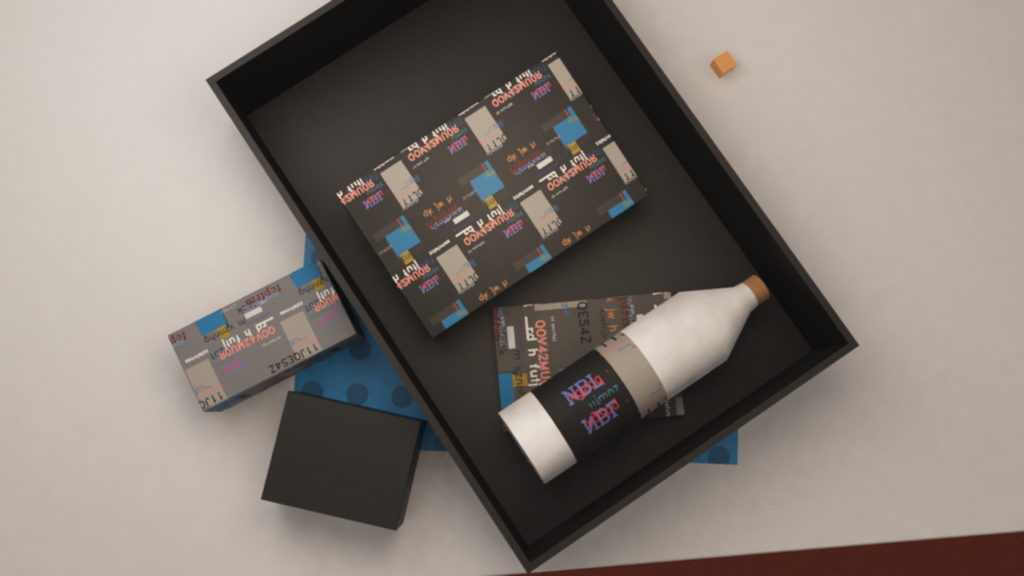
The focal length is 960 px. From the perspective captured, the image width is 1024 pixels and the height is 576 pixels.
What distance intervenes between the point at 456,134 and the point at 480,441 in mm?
338

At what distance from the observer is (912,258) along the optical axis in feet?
3.590

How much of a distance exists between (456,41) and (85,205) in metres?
0.466

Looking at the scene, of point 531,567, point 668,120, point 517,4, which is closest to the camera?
point 531,567

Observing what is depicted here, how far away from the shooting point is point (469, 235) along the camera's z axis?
103.0 centimetres

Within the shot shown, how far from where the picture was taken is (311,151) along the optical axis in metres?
1.108

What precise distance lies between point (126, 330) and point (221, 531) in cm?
25.0

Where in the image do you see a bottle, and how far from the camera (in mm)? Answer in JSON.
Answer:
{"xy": [629, 376], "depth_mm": 974}

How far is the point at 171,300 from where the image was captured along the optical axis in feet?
3.574

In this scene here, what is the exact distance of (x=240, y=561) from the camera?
3.454ft

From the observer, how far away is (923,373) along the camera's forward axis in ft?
3.535

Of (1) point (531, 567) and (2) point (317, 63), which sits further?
(2) point (317, 63)

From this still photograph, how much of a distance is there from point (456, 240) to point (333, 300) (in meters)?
0.145

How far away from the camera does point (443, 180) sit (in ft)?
3.377

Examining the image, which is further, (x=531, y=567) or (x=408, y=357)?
(x=408, y=357)

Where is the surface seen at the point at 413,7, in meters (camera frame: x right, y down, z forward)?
(-0.115, -0.328, 1.124)

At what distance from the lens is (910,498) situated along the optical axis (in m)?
1.060

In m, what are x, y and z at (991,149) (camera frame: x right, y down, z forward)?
(0.554, -0.160, 1.110)
